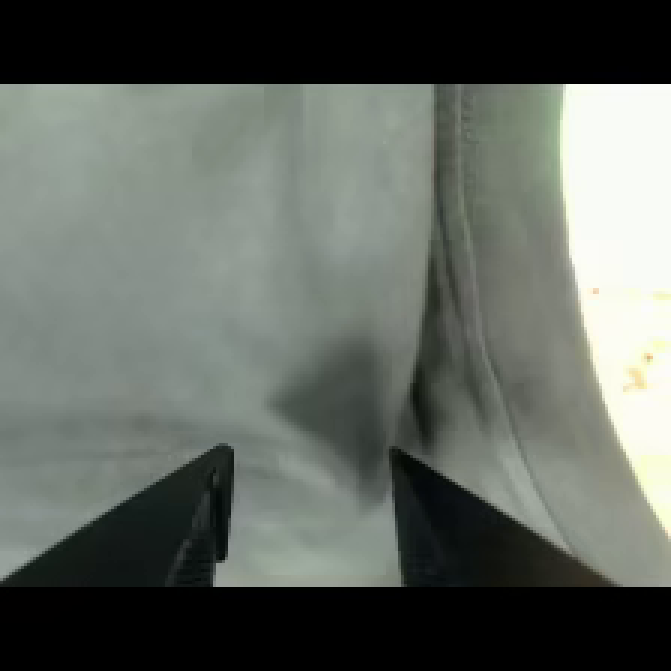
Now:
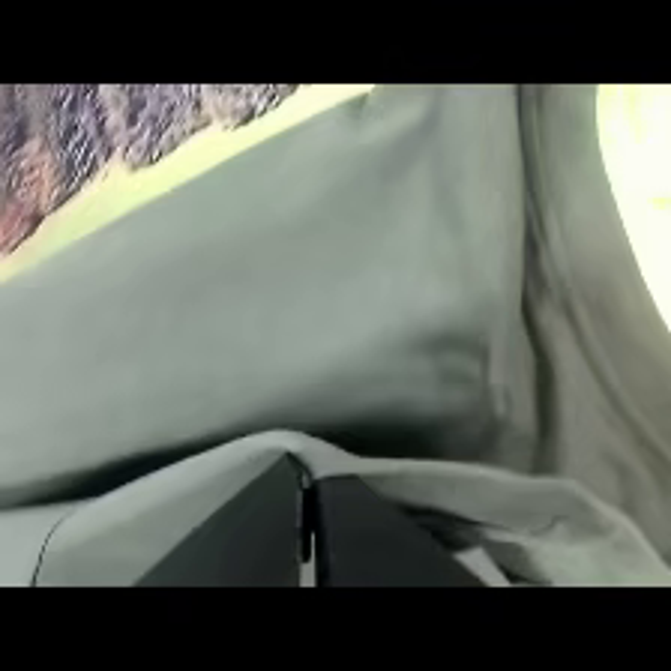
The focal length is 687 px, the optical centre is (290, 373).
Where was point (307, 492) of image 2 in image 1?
on the gripper
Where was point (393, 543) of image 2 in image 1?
on the gripper
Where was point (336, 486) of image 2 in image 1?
on the gripper
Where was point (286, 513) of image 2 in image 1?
on the gripper
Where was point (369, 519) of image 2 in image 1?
on the gripper
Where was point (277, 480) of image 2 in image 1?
on the gripper
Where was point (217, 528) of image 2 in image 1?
on the gripper
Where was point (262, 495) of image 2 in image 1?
on the gripper
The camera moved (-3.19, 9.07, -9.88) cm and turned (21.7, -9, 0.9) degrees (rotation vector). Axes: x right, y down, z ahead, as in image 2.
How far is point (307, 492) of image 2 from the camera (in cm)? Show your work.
Match in image 1: it moves with the camera, so can't triangulate
Depth ≈ 14.6 cm
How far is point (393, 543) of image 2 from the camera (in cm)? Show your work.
Match in image 1: it moves with the camera, so can't triangulate
Depth ≈ 11.2 cm
